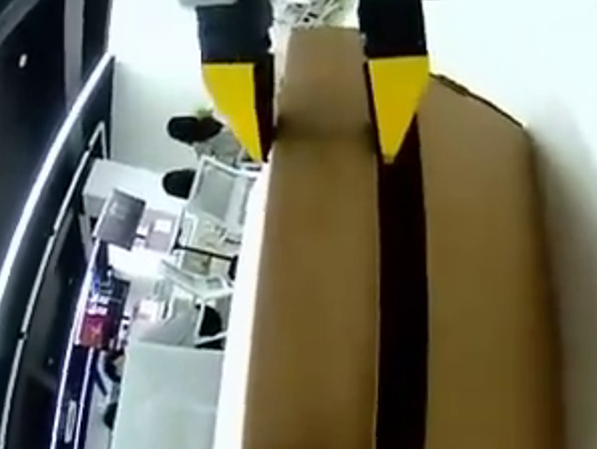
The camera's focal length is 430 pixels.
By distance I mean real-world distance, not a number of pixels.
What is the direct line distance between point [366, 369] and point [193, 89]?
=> 6122 mm
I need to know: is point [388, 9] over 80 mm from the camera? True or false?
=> True
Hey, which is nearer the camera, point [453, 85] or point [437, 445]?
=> Point [437, 445]
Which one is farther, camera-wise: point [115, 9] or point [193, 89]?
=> Point [193, 89]
